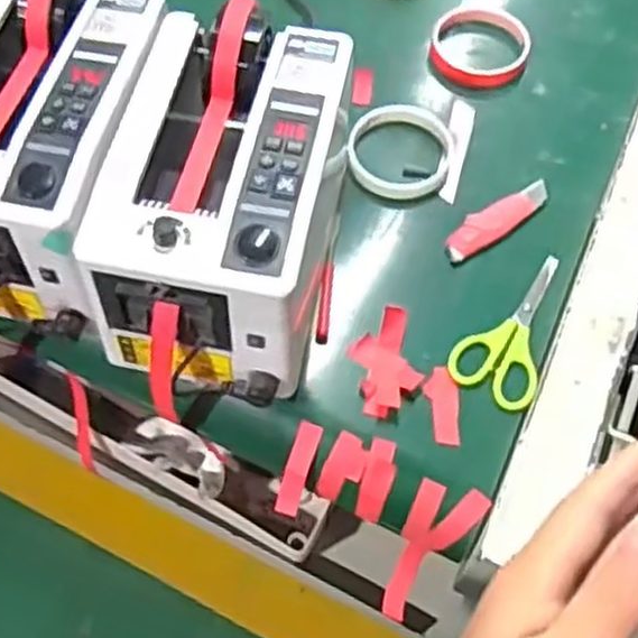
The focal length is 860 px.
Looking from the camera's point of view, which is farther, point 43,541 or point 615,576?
point 43,541

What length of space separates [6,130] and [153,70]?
0.104 metres

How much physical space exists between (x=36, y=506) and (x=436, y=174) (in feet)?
3.231

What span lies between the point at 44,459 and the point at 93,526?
14.1cm

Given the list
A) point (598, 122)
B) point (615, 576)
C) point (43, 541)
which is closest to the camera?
point (615, 576)

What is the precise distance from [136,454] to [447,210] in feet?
1.293

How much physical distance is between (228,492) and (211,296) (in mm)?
437

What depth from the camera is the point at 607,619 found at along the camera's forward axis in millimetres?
268

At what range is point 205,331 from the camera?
1.765 feet

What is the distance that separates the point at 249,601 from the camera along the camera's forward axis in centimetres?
149.7

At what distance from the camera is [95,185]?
0.503 metres

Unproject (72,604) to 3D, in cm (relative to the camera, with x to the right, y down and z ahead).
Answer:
(-40.7, 46.5, 142.5)

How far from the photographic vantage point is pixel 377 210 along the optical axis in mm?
677

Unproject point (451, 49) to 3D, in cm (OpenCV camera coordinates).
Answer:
(11.6, -23.9, 75.0)

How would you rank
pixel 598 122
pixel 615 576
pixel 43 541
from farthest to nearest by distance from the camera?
pixel 43 541
pixel 598 122
pixel 615 576

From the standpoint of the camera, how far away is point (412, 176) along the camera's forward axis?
693mm

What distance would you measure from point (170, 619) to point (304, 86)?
115.5 centimetres

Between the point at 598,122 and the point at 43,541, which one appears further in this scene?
the point at 43,541

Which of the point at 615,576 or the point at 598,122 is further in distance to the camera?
the point at 598,122

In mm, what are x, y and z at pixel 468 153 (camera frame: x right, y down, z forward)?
(121, -137, 705)

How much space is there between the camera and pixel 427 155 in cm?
70.3

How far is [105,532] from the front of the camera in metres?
1.444

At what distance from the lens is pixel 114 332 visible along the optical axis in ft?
1.822
